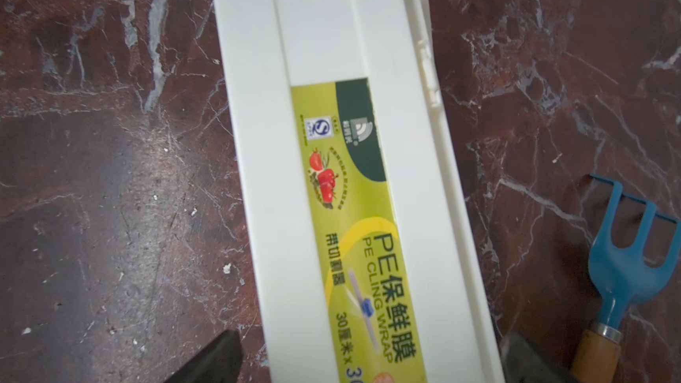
(1) how much distance between gripper fingers and the yellow-green label @ 371,315
Use metres. Return JSON.
Solution: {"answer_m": 0.008}
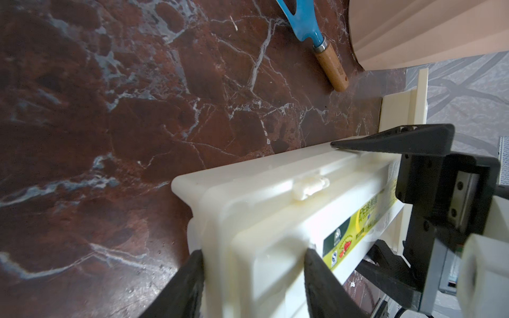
(2) how much distance between gripper fingers and the yellow-green label @ 347,235
Use metres. Return JSON.
Solution: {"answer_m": 0.075}
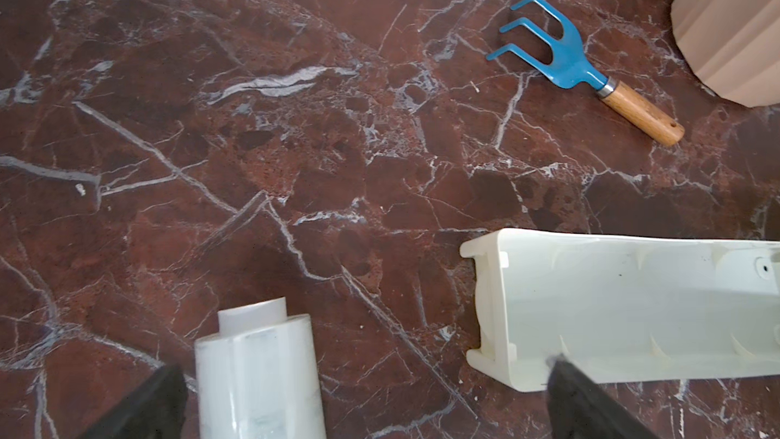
(3) how much distance between gripper fingers and the blue hand fork @ 570,70
Use metres. Return JSON.
Solution: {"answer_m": 0.341}
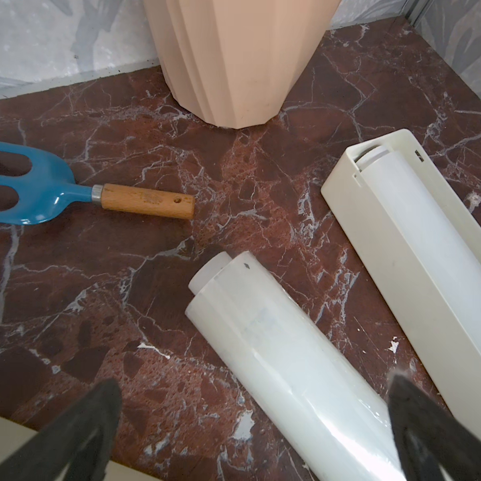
(4) how much distance between gripper fingers and the blue garden fork @ 46,187
Use metres. Return JSON.
Solution: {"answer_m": 0.239}
